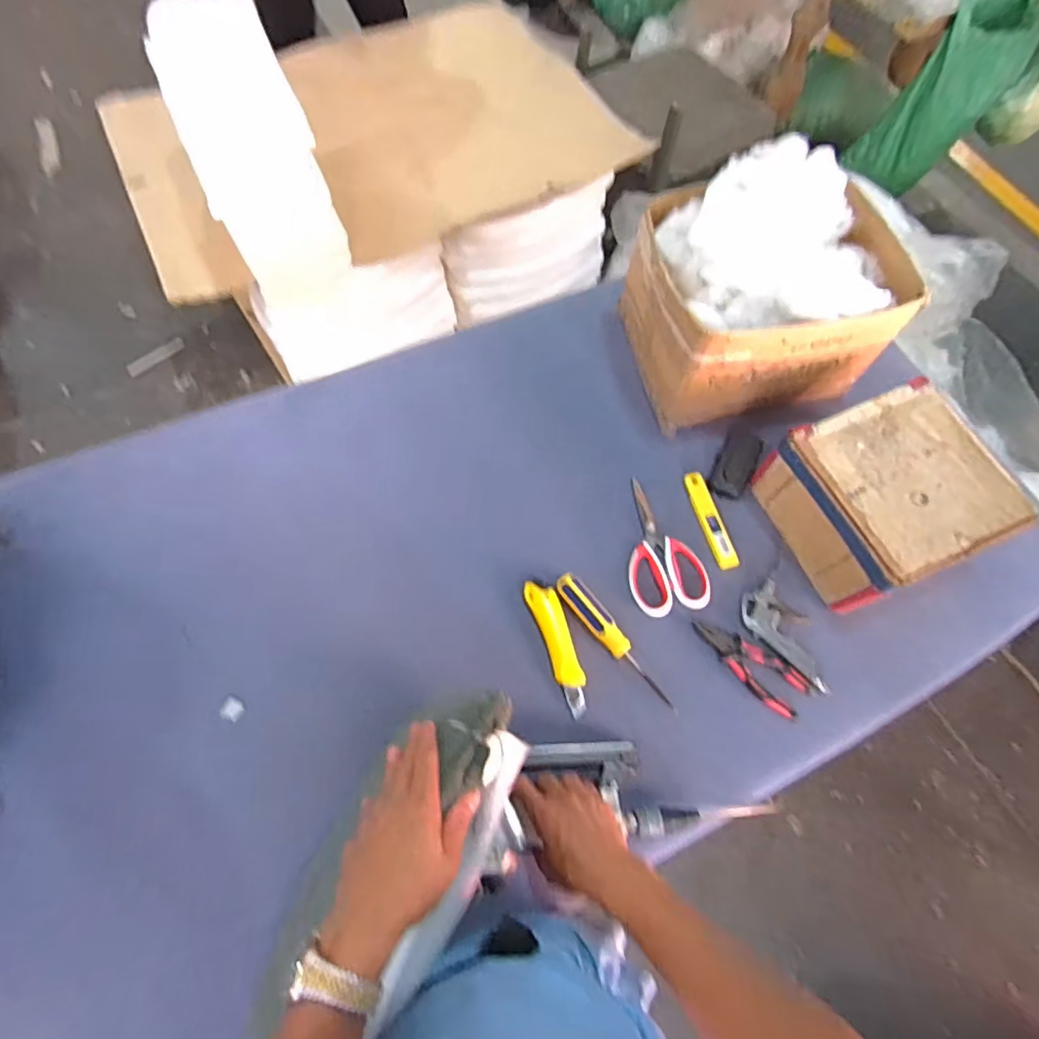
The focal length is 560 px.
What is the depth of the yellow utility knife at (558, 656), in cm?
69.1
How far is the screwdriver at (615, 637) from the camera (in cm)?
68.5
